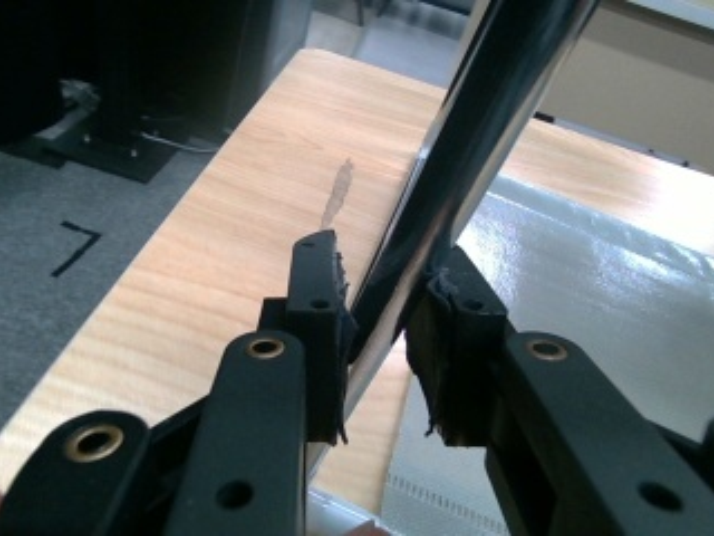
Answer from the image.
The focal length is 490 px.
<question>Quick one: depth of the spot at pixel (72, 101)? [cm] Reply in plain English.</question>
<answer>Maybe 132.3 centimeters.</answer>
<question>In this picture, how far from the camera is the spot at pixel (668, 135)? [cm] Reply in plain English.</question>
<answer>It's roughly 156.9 centimeters from the lens.</answer>
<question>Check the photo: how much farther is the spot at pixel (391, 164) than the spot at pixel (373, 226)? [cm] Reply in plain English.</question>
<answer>Approximately 6.0 centimeters.</answer>
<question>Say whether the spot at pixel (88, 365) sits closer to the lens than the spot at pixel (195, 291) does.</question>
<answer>Yes</answer>
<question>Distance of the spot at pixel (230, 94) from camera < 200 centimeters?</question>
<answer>Yes</answer>
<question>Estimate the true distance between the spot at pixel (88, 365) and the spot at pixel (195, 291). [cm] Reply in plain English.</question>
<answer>About 5.1 centimeters, straight-line.</answer>
